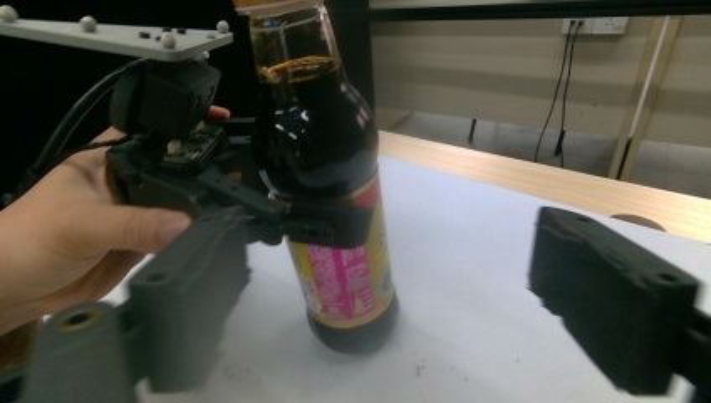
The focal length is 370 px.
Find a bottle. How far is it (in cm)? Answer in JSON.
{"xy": [314, 140], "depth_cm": 16.2}
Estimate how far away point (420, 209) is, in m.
0.38
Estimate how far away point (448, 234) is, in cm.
34.5
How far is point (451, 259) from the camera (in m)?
0.32
